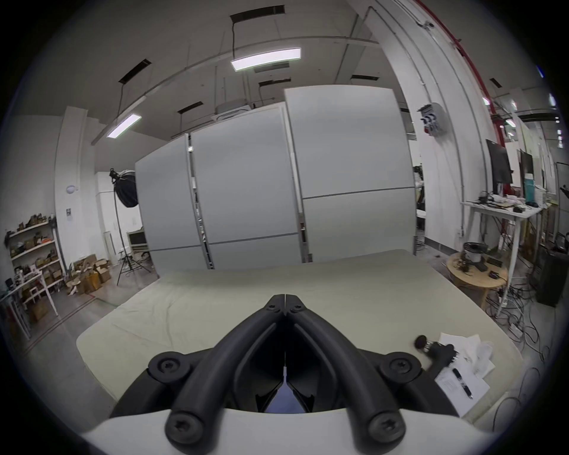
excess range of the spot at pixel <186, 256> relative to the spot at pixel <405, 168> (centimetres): 38
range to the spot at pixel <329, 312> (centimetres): 63
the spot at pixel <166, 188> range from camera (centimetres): 157
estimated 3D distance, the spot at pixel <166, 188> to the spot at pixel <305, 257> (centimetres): 169
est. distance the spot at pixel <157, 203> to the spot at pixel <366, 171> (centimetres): 228
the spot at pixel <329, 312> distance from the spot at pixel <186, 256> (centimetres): 170
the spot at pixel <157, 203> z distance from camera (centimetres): 162
